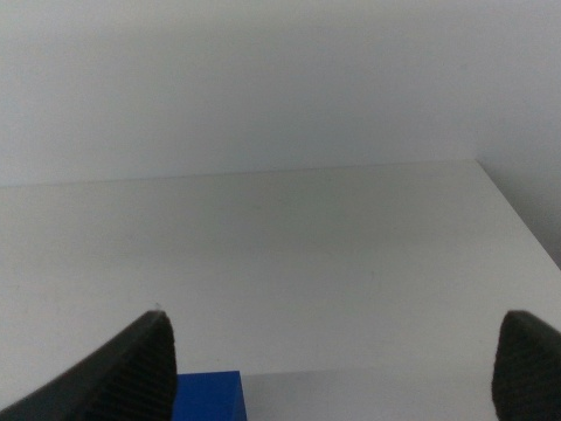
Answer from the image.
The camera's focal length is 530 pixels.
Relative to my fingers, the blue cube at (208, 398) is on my left.
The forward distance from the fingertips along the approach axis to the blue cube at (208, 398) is 12.3 cm.
